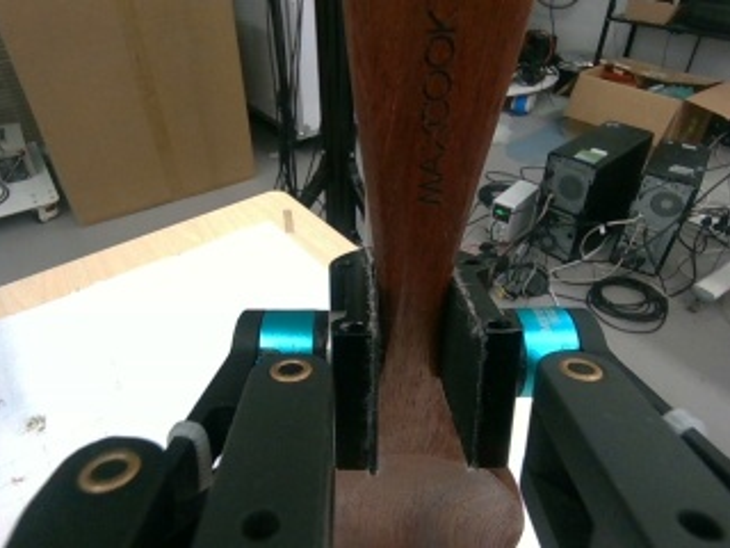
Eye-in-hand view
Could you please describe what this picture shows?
A black robotic gripper holds a wooden utensil above a white-topped table, with cardboard, electronic equipment and tangled cables on the floor behind it.

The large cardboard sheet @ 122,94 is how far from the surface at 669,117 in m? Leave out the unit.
2.20

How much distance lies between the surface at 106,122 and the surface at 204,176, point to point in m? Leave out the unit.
0.44

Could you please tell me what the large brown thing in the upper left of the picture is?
It is a large piece of cardboard standing upright.

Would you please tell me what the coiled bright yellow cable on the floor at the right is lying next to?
The coiled cable on the floor at the right is actually black, not yellow, and it lies near some black boxy equipment.

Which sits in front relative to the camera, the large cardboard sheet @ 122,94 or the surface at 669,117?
large cardboard sheet @ 122,94

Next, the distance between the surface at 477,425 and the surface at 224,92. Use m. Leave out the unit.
2.09

